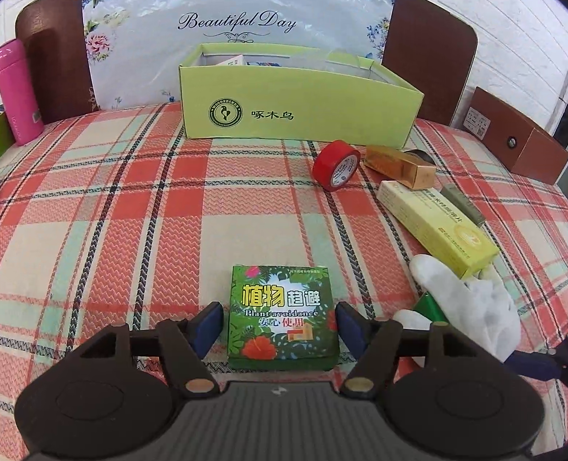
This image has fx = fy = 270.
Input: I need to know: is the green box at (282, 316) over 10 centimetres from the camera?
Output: yes
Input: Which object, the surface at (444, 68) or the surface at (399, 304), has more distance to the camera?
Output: the surface at (444, 68)
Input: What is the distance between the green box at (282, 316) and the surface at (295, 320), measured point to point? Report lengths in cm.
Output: roughly 0.7 centimetres
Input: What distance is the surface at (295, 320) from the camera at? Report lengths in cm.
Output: roughly 13.1 centimetres
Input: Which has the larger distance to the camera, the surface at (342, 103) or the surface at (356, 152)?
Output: the surface at (342, 103)
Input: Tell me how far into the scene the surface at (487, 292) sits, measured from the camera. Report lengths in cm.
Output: roughly 14.7 centimetres
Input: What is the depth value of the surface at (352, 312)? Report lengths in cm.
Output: roughly 12.5 centimetres
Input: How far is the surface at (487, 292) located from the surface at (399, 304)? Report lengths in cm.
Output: roughly 6.9 centimetres
